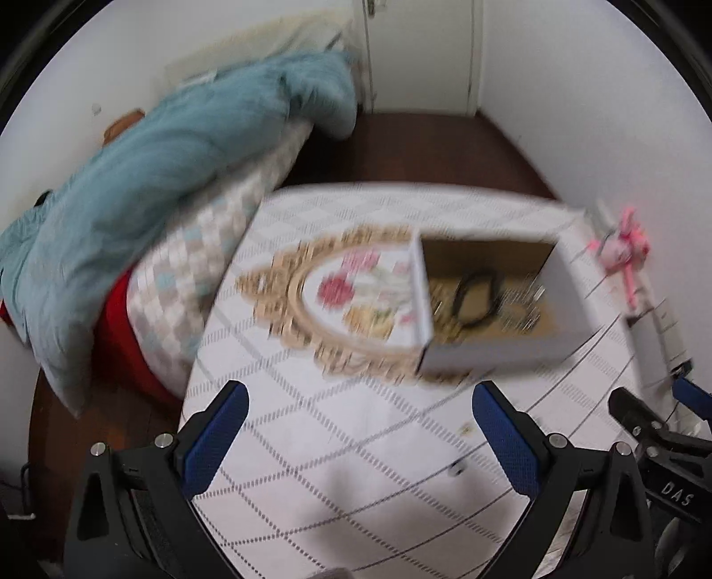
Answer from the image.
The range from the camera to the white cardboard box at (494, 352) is 21 centimeters.
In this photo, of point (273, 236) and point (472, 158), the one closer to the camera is point (273, 236).
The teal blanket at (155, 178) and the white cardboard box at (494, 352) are 48 centimeters apart.
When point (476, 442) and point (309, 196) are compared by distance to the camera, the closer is point (476, 442).
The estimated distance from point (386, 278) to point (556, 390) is 24 centimeters.
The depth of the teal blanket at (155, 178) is 29 centimeters.
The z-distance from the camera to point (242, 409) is 10 centimeters.
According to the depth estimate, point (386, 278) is 32 centimeters from the camera.
